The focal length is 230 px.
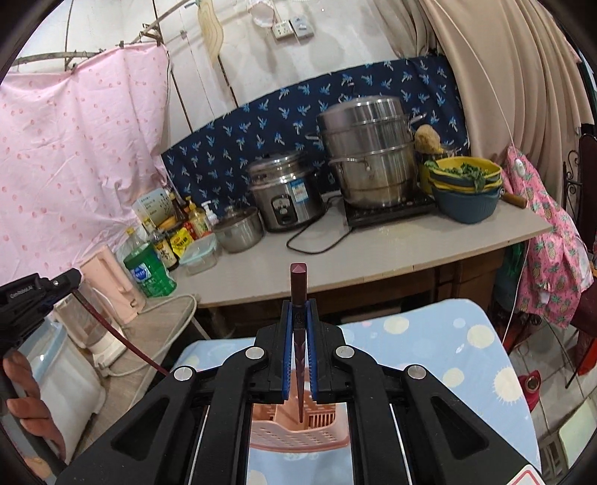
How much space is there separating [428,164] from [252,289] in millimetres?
604

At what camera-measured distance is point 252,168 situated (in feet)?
2.435

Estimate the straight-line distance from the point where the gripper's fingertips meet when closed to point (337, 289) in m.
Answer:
0.494

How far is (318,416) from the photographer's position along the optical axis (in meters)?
0.281

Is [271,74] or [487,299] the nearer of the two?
[487,299]

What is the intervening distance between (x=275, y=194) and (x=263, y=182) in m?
0.062

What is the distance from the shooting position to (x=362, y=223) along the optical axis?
659mm

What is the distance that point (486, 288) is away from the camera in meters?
0.609

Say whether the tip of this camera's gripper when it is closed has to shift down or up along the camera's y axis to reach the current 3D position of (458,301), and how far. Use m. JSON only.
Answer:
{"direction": "down", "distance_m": 0.061}

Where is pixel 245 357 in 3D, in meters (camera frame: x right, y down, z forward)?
(-0.019, 0.036, 0.071)

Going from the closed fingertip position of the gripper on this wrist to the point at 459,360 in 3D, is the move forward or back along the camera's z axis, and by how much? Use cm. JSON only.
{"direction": "forward", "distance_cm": 13.8}

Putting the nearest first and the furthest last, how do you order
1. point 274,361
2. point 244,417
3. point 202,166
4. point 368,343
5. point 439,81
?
point 244,417
point 274,361
point 368,343
point 439,81
point 202,166

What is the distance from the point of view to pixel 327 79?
0.740 meters

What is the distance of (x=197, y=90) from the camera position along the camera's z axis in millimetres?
882

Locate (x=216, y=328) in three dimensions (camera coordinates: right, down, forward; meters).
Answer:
(-0.289, 0.271, 0.739)

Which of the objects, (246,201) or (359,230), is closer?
(359,230)

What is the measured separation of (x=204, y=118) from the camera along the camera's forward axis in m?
0.964

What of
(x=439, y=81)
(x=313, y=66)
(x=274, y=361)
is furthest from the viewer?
(x=313, y=66)

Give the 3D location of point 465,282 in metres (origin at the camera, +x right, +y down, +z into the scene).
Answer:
(0.527, 0.102, 0.593)

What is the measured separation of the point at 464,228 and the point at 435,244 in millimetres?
117

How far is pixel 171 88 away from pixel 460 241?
1438mm

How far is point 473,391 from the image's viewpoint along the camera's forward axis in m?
0.212

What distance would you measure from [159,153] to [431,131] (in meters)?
1.233

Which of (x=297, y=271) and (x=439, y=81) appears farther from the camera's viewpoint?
(x=439, y=81)

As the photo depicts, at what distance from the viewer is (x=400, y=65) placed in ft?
2.153

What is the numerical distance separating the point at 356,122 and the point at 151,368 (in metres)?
0.762

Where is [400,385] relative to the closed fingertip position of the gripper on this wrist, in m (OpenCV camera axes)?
(0.031, 0.007, -0.069)
